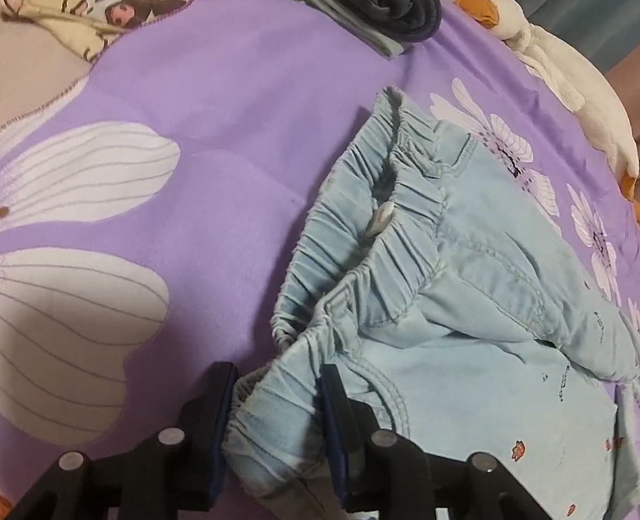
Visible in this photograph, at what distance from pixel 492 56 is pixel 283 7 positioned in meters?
0.395

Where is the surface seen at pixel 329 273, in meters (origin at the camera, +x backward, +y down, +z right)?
(-0.134, 0.005, 0.004)

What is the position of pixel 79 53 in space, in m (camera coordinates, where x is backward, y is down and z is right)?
(-0.147, -0.141, -0.148)

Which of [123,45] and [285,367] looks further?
[123,45]

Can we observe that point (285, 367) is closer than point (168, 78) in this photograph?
Yes

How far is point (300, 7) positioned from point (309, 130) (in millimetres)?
193

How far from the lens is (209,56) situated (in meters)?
0.175

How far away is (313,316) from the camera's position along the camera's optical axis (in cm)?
11.5

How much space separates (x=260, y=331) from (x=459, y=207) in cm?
14.1

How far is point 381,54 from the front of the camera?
0.308 m

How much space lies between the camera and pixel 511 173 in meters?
0.332

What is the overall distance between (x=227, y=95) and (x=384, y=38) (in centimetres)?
23.4

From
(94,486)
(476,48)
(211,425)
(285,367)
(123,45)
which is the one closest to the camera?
(94,486)

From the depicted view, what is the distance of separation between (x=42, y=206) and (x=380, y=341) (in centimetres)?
15.4

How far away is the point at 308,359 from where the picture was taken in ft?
0.343

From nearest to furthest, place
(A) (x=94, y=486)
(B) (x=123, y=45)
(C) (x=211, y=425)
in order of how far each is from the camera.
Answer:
1. (A) (x=94, y=486)
2. (C) (x=211, y=425)
3. (B) (x=123, y=45)

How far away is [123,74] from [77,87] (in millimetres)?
27

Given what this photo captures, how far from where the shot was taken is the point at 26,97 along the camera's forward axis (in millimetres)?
116

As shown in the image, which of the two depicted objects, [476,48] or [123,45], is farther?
[476,48]

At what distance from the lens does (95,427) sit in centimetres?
8.2

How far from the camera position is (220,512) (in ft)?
0.296

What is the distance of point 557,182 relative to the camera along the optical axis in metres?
0.444

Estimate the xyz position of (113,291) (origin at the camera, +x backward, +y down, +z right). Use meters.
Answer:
(-0.104, 0.010, -0.073)
